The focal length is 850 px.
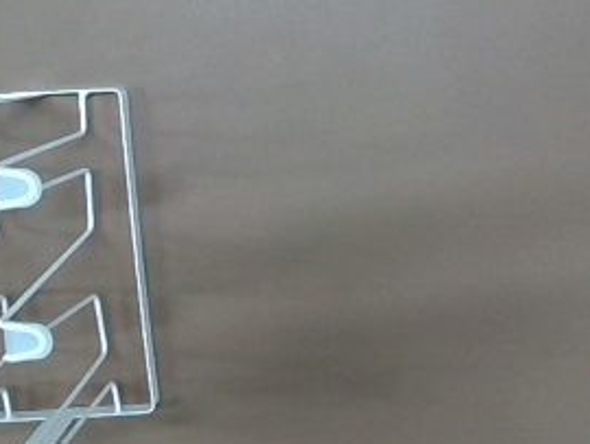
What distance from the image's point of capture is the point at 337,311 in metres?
0.591

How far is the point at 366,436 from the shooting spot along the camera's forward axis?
2.000 ft

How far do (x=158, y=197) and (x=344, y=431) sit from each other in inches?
8.29

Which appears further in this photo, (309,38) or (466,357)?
(466,357)

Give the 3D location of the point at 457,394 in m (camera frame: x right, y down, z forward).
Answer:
(0.115, 0.121, 0.597)

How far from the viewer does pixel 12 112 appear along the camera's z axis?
0.577m

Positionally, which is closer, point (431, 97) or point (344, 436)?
point (431, 97)

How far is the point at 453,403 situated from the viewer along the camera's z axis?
1.966 ft

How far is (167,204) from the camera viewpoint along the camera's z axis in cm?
58.3

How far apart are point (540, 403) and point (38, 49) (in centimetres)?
42.1

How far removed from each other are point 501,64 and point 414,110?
6.5cm

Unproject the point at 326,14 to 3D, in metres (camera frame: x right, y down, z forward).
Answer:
(0.021, -0.136, 0.547)

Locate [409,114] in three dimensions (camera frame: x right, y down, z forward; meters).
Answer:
(0.076, -0.071, 0.557)

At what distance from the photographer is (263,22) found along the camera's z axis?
1.808 feet

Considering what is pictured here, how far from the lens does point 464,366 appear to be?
23.33 inches

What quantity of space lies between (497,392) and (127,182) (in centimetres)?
29.4

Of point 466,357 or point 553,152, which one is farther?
point 466,357

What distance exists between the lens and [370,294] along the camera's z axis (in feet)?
1.923

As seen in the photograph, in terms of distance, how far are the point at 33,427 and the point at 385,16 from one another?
14.87 inches

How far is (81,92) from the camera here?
22.40 inches

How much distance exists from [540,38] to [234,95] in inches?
8.06
